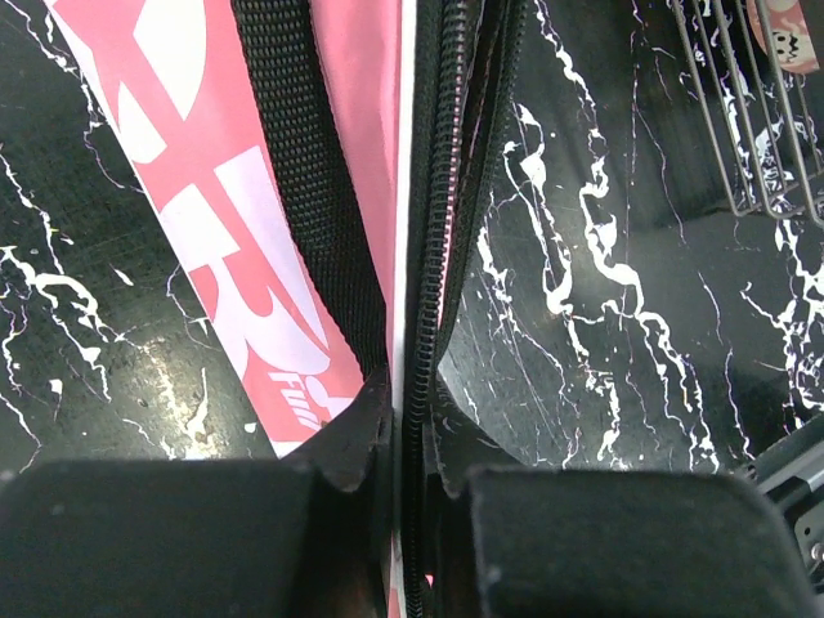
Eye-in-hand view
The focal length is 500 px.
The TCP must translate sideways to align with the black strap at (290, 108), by 1.2 in left.
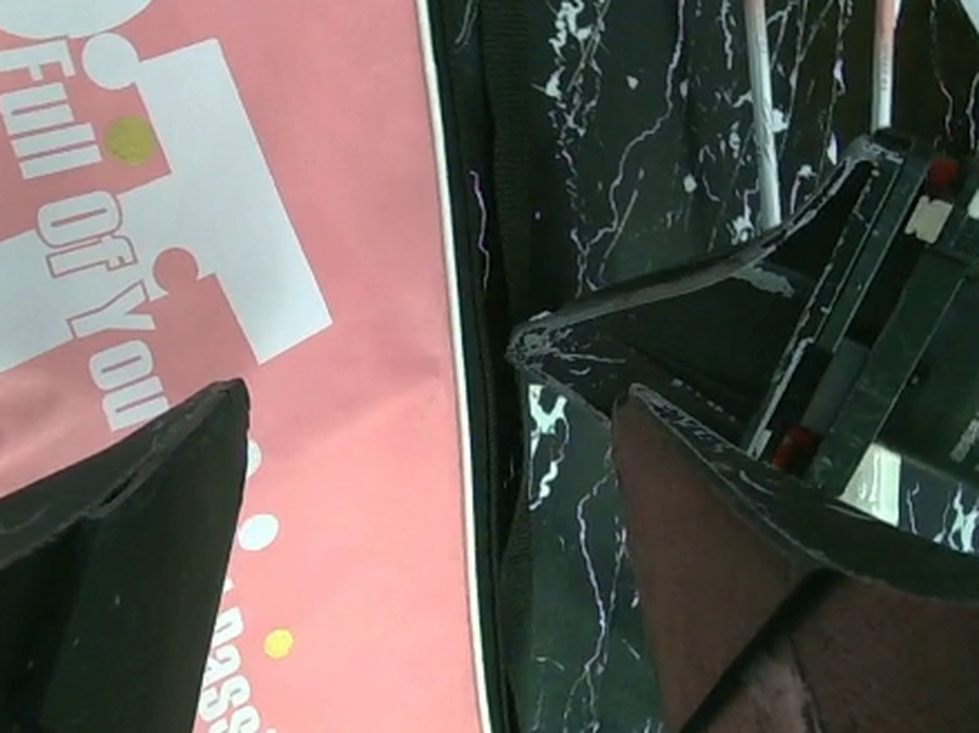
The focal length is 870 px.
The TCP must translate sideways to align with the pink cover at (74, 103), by 3.3 in left.
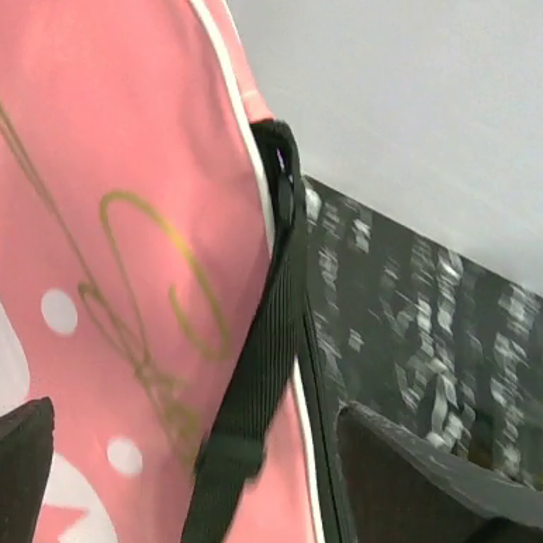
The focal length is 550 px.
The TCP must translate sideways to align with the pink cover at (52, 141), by 1.9 in left.
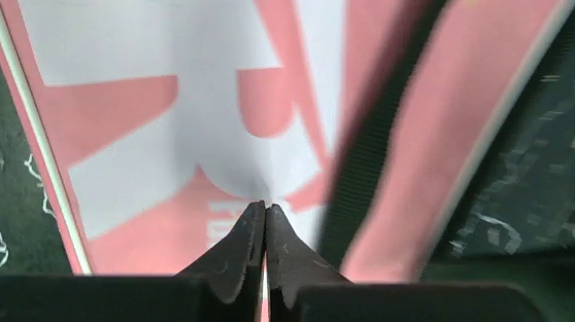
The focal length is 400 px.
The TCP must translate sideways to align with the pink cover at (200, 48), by 0.8 in left.
